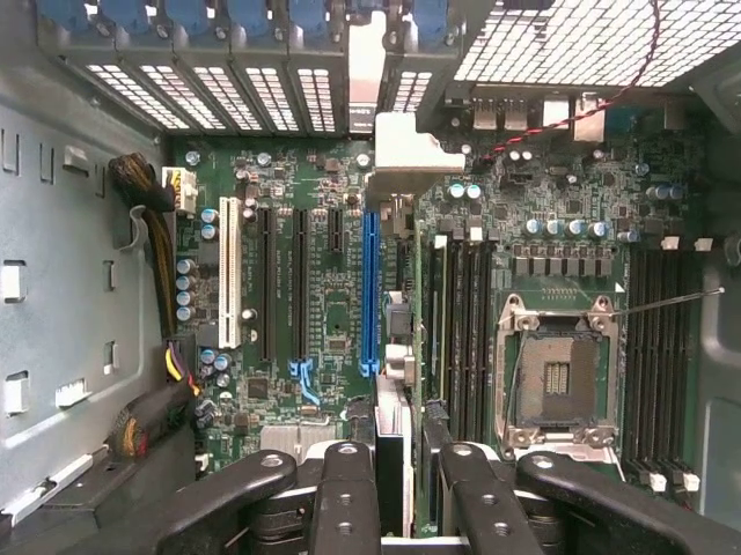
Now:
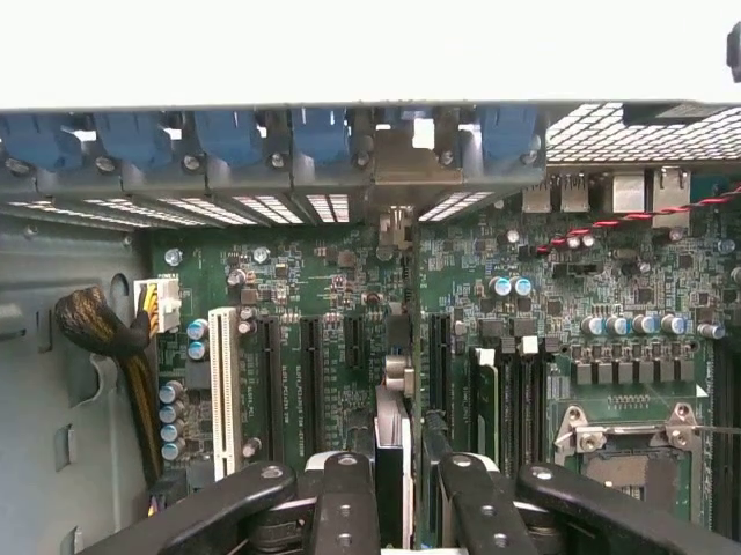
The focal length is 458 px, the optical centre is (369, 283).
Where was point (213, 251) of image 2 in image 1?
[225, 155]
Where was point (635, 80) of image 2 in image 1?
out of view
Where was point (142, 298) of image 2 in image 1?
[169, 179]
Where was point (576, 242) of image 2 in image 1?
[516, 155]
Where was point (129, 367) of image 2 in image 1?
[155, 234]
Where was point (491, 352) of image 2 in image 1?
[444, 237]
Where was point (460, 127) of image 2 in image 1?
[403, 18]
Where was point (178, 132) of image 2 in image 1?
[213, 11]
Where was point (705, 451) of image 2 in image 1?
[621, 337]
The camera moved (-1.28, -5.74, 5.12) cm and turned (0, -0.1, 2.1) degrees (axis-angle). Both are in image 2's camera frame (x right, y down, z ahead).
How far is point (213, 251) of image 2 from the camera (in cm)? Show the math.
Match in image 1: (225, 155)
Lens distortion: small
With the camera's turn undone = (225, 155) rotated by (0, 0.1, -2.1) degrees = (221, 160)
Shift in y = 160 - 251 = -91 px
Pixels from centre = 160 - 283 = -123 px
Depth = (focal length × move down - pixels from centre × move ahead) / shift = (458 × (-5.74) - (-123) × 5.12) / (-91) = (-2628.92 - (-629.76)) / (-91) = -1999.16 / (-91) = 22.0 cm
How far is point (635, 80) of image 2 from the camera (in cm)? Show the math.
Match in image 1: out of view, so can't triangulate
Depth ≈ 6.9 cm
